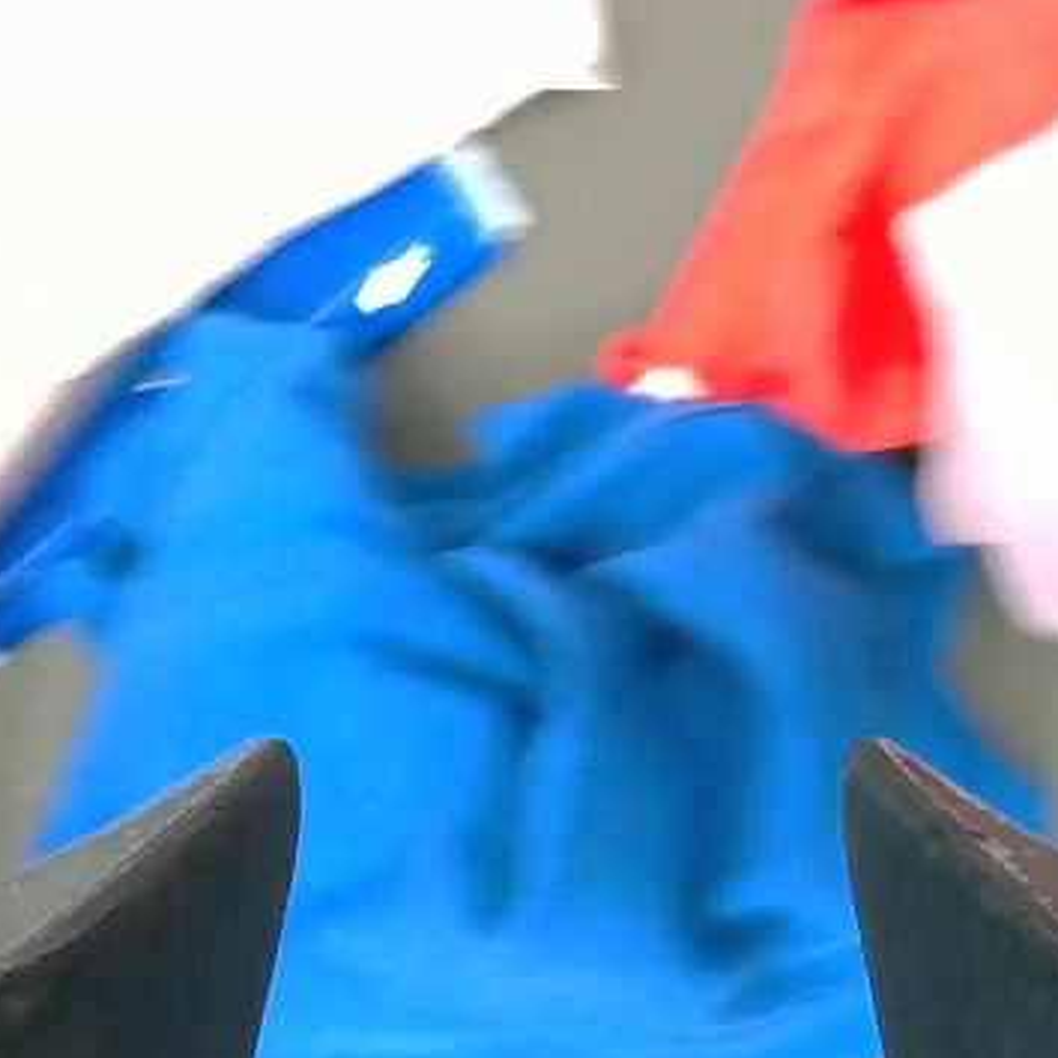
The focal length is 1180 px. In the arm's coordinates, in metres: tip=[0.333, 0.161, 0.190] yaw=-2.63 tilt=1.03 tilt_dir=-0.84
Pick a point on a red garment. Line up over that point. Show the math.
Red garment: at (901, 82)
Going straight down, the gripper lands at: (767, 754)
Error right in the picture ≈ 0.036 m
Error up in the picture ≈ 0.150 m
Picture right, in the arm's axes = (cos(yaw), sin(yaw)) = (cos(-2.63), sin(-2.63)) = (-0.872, -0.490)
Picture up, in the arm's axes = (-sin(yaw), cos(yaw)) = (0.490, -0.872)
Move = error right × picture right + error up × picture up = 0.036 × (-0.872, -0.490) + 0.150 × (0.490, -0.872) = (0.042, -0.148) m
Goal = tip + move = (0.333, 0.161) + (0.042, -0.148) = (0.375, 0.013) m
Distance to move = √(0.042² + (-0.148)²) = 0.154 m
Already lined up (within 0.02 m)? 0.154 ≥ 0.02, so no
